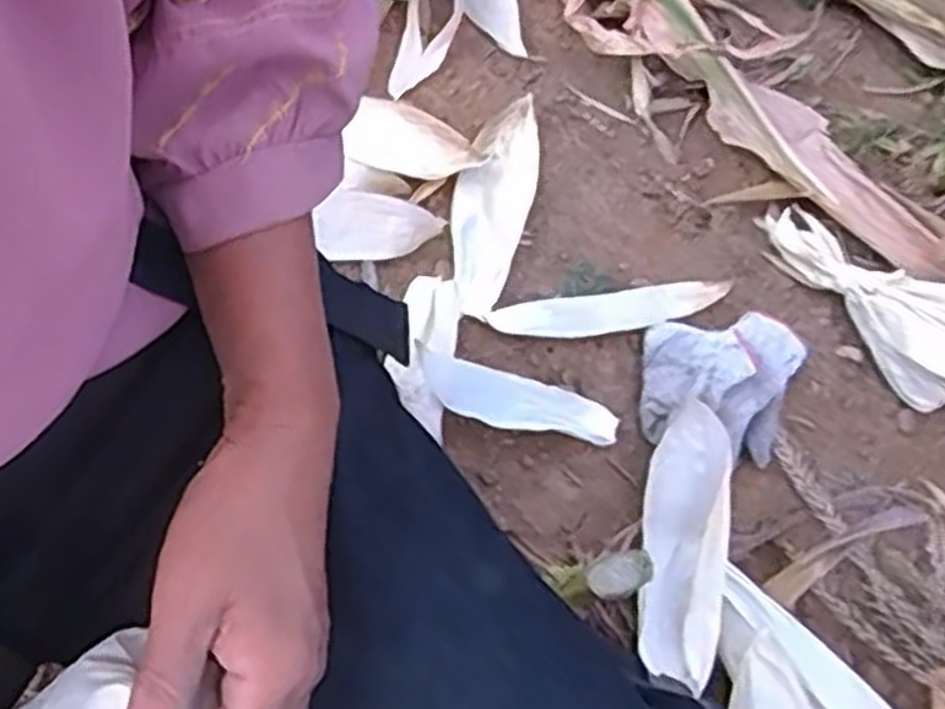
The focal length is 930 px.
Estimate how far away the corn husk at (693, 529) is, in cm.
74.8
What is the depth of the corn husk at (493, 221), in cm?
91.0
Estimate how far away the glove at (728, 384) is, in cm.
82.5
